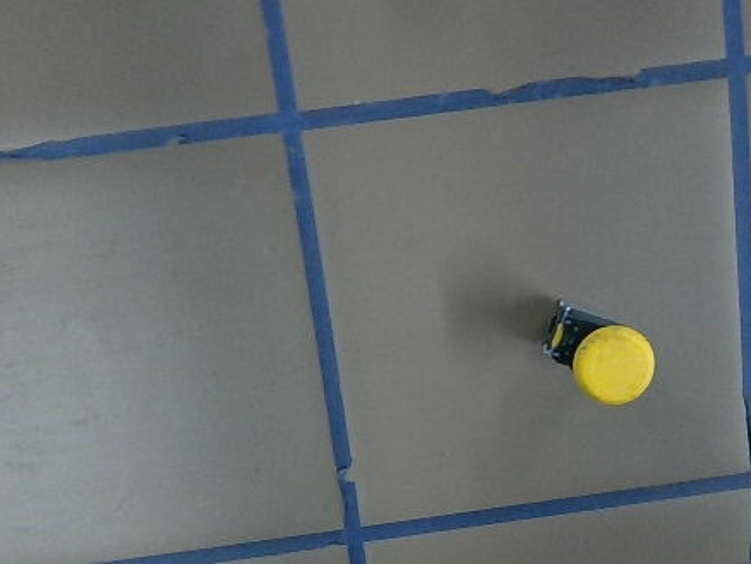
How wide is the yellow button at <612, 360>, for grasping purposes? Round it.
Width-wise, the yellow button at <612, 360> comes in at 0.04 m.
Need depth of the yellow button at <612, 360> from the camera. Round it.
From the lens, the yellow button at <612, 360> is about 0.37 m away.
